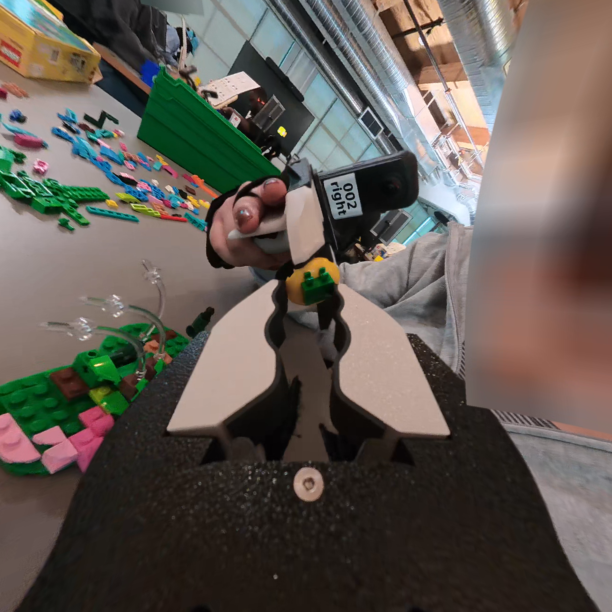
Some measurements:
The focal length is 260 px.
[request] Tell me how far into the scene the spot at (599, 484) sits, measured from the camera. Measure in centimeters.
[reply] I'd estimate 16.1 cm.
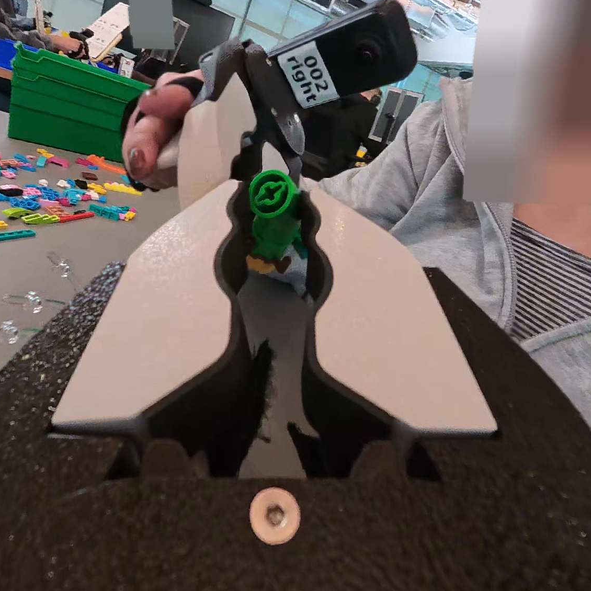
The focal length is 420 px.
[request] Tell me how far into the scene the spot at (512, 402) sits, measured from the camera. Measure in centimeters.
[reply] I'd estimate 7.2 cm.
